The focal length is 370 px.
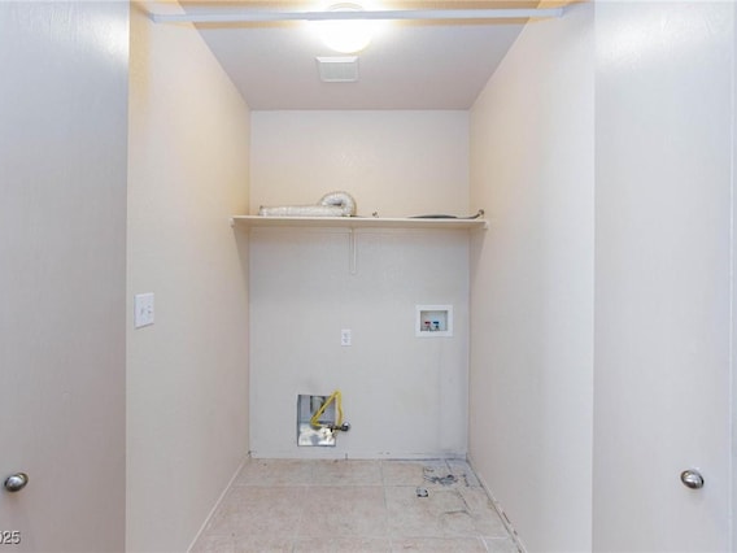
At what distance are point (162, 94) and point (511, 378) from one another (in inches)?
80.6

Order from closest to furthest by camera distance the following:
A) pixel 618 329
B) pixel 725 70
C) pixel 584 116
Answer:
pixel 725 70 → pixel 618 329 → pixel 584 116

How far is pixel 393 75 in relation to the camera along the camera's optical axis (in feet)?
7.29

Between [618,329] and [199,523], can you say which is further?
[199,523]

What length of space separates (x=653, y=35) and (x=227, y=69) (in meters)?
2.05

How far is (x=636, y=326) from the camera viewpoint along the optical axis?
94cm

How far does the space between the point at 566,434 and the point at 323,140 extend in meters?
2.32

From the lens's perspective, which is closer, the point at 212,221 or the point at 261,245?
the point at 212,221

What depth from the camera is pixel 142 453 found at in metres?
1.37

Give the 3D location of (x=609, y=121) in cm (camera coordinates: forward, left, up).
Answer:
(106, -67, 43)

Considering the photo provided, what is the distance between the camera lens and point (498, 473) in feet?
6.91

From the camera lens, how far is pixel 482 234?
241 cm

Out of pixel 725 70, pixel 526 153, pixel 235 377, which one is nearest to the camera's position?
pixel 725 70

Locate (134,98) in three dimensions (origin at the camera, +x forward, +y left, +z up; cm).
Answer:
(131, 83, 63)

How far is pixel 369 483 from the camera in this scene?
7.86 ft

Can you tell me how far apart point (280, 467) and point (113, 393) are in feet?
6.05

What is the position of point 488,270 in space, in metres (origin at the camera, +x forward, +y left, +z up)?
(2.30, -0.73, 0.04)

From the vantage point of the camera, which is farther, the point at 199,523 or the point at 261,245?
the point at 261,245

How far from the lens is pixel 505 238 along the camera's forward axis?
2.02m

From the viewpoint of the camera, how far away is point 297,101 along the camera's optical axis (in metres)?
2.58

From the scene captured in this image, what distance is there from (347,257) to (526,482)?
67.4 inches

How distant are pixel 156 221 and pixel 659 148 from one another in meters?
1.61

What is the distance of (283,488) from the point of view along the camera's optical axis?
2.33 m
